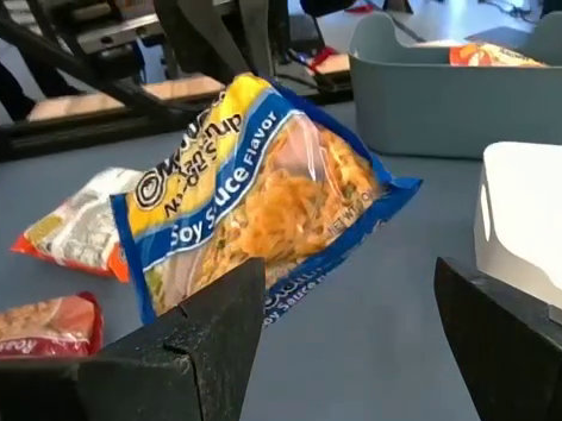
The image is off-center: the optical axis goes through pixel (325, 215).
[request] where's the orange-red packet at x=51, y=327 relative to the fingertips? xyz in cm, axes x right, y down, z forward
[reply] -20.2, 6.3, 16.2
